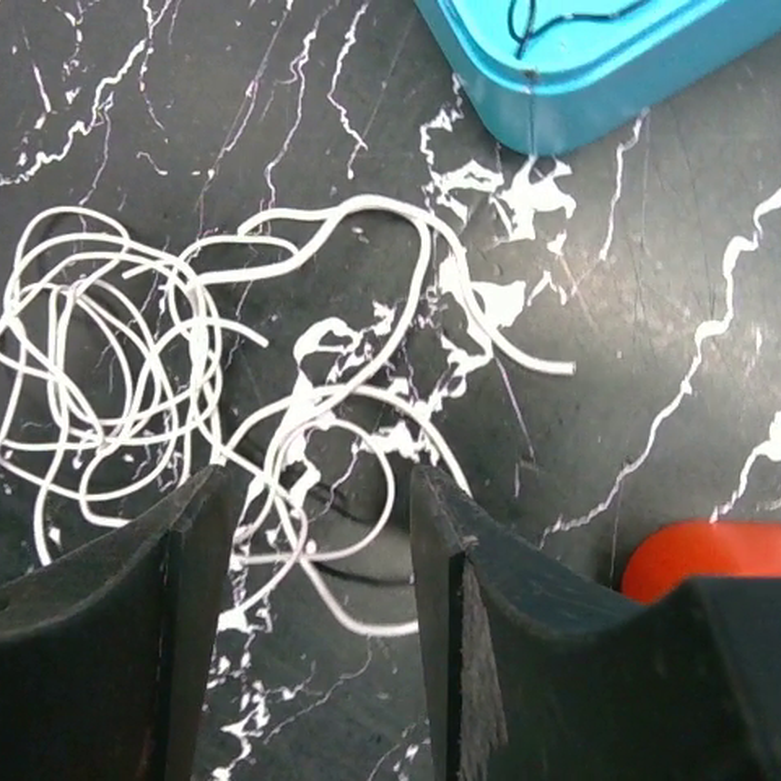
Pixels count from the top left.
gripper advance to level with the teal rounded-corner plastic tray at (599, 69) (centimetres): 7.0
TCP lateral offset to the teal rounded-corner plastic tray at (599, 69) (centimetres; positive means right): 6.2
